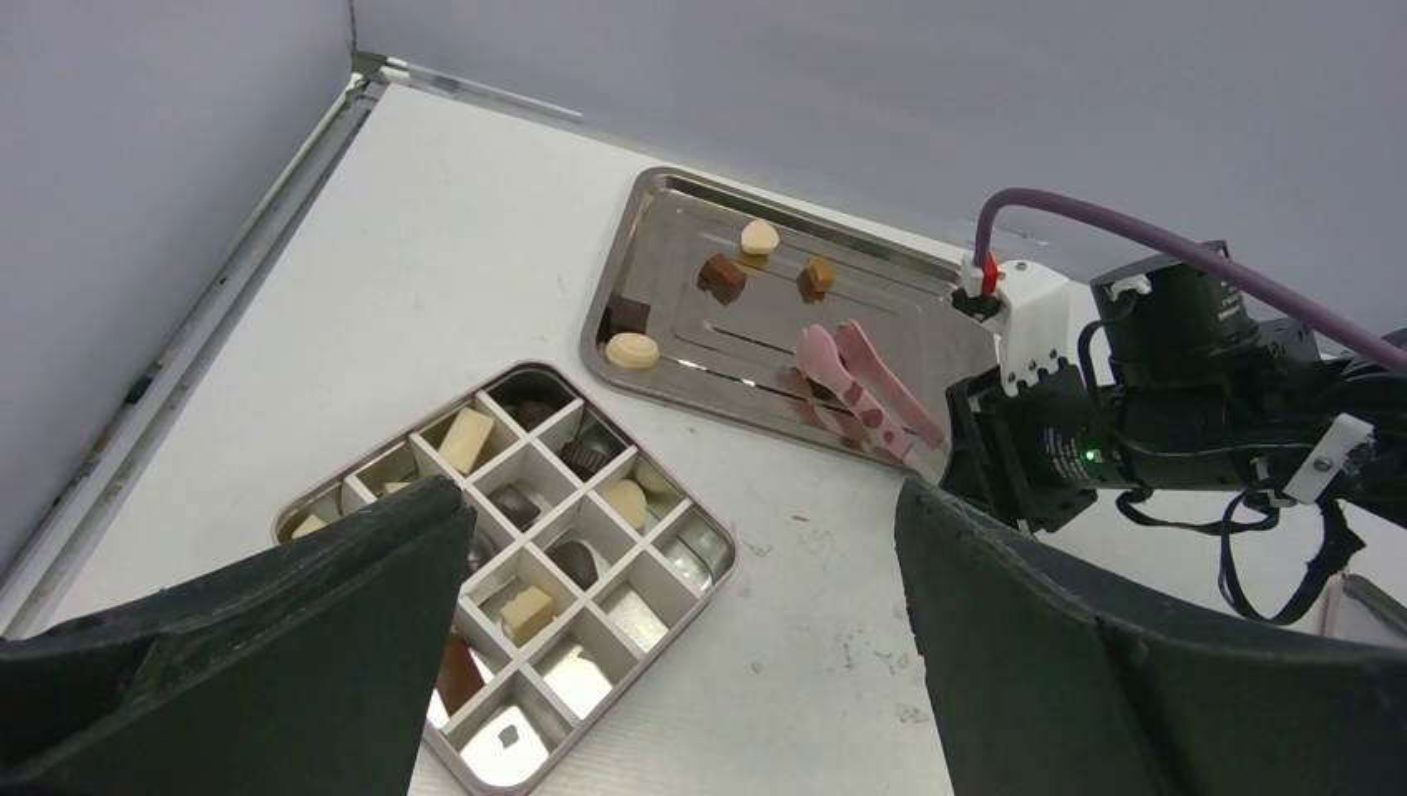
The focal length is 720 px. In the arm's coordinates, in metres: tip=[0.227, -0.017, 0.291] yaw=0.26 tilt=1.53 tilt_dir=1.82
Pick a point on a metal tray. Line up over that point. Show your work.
Metal tray: pixel (588, 647)
Where the gripper would land: (541, 748)
Gap right in the picture ≈ 0.017 m
Gap up in the picture ≈ 0.051 m
Picture right, in the arm's axes = (cos(yaw), sin(yaw)) = (cos(0.26), sin(0.26)) = (0.966, 0.257)
Picture up, in the arm's axes = (-sin(yaw), cos(yaw)) = (-0.257, 0.966)
Move = gap right × picture right + gap up × picture up = 0.017 × (0.966, 0.257) + 0.051 × (-0.257, 0.966) = (0.003, 0.054) m
Goal = tip + move = (0.227, -0.017) + (0.003, 0.054) = (0.230, 0.037) m
Length of the move = √(0.003² + 0.054²) = 0.054 m
Lined up before moving (within 0.02 m)? 0.054 ≥ 0.02, so no
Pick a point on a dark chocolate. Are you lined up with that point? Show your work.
Dark chocolate: pixel (510, 501)
Where the gripper would land: (541, 748)
Gap right in the picture ≈ -0.038 m
Gap up in the picture ≈ 0.127 m
Picture right, in the arm's axes = (cos(yaw), sin(yaw)) = (cos(0.26), sin(0.26)) = (0.966, 0.257)
Picture up, in the arm's axes = (-sin(yaw), cos(yaw)) = (-0.257, 0.966)
Move = gap right × picture right + gap up × picture up = -0.038 × (0.966, 0.257) + 0.127 × (-0.257, 0.966) = (-0.069, 0.113) m
Goal = tip + move = (0.227, -0.017) + (-0.069, 0.113) = (0.158, 0.096) m
Length of the move = √((-0.069)² + 0.113²) = 0.132 m
Lined up (within 0.02 m)? 0.132 ≥ 0.02, so no
